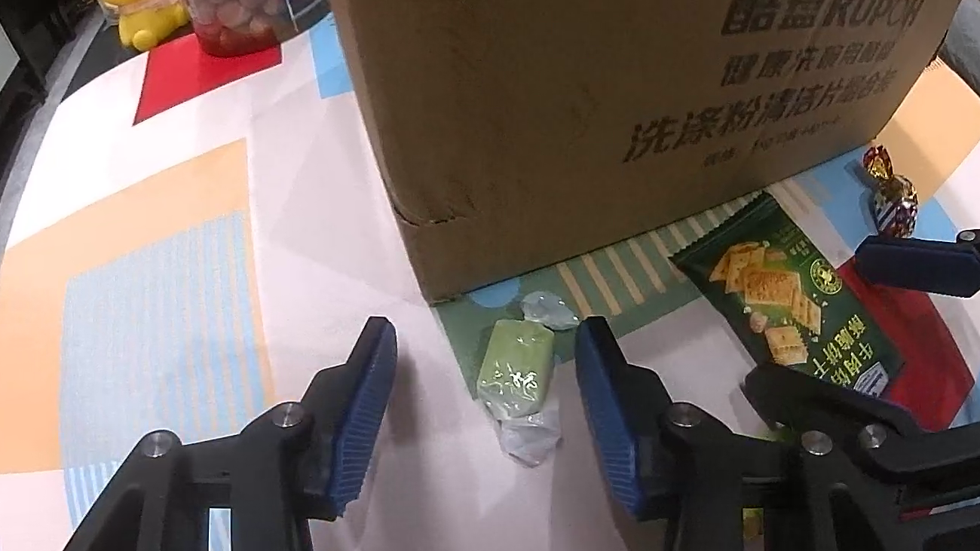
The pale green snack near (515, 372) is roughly 19 mm across.
